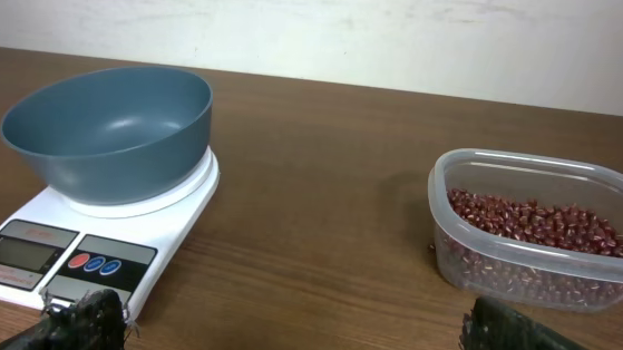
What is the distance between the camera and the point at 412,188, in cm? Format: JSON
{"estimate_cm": 39.5}
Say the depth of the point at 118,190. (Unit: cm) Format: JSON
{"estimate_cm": 27.4}
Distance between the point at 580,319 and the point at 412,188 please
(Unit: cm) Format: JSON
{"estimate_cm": 17.8}
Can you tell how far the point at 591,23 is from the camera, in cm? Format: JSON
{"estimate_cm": 49.7}
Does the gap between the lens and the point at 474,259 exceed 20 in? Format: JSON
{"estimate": false}
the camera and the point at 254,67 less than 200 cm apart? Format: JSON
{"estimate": true}
